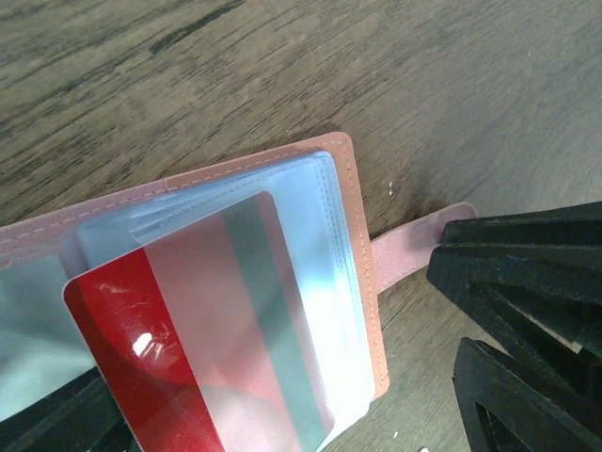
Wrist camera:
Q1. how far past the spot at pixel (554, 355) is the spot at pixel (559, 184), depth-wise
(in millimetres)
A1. 87

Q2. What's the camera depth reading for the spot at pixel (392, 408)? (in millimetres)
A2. 164

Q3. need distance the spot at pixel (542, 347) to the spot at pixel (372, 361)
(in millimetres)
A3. 59

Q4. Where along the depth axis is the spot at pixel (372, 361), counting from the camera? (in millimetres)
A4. 145

